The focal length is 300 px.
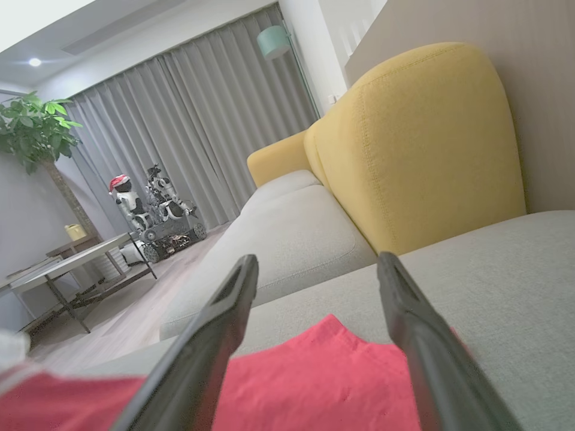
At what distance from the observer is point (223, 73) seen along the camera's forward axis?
363.2 centimetres

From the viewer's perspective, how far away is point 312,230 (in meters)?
0.833

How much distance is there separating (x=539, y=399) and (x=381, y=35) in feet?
3.886

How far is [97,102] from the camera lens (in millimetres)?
3737

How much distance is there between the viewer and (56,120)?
311.6 cm

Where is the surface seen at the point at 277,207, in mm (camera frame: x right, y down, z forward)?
(-45, -35, 1330)

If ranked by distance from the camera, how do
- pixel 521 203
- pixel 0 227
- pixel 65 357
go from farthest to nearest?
pixel 0 227 > pixel 65 357 > pixel 521 203

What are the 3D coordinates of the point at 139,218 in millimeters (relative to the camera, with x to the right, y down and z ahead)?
(-1733, 39, 3637)

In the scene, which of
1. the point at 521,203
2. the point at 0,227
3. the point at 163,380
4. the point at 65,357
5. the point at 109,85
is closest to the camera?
the point at 163,380

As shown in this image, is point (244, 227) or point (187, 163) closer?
point (244, 227)

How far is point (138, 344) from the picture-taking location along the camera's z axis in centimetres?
147.7

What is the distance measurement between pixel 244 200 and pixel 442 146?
3.508 m

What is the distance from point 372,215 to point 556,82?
37.6cm

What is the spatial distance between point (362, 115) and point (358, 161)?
0.284 ft

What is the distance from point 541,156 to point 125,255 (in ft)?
12.673

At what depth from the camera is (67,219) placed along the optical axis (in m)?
3.318

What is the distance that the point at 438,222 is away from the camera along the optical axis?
56.4 centimetres

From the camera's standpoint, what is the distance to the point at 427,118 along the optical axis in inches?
20.47

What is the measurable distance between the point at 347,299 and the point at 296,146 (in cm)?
259.3

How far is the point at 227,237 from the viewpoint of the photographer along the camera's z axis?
1.183 metres

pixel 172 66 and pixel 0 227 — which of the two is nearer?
pixel 0 227

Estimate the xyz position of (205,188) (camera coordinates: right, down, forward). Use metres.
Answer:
(-1.040, -0.340, 3.903)

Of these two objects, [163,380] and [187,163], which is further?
[187,163]
